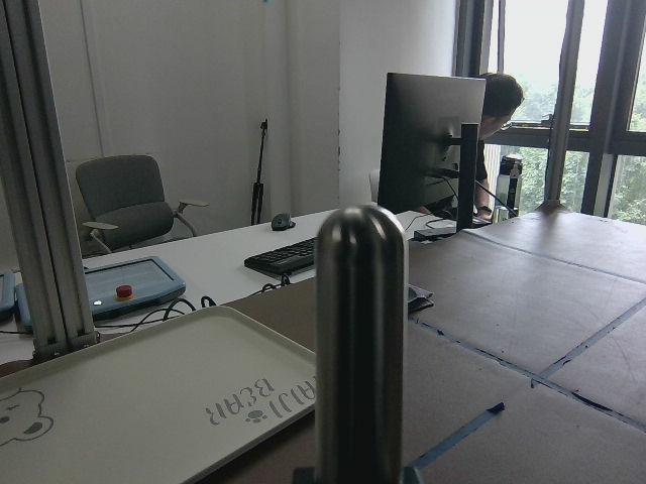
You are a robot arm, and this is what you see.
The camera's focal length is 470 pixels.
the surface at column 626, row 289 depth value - 75.4 cm
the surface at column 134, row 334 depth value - 60.1 cm
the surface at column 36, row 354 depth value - 55.3 cm
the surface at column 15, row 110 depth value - 47.2 cm
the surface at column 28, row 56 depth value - 46.7 cm
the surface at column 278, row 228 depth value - 149.5 cm
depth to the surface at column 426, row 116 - 111.3 cm
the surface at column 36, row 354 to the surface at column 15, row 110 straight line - 27.9 cm
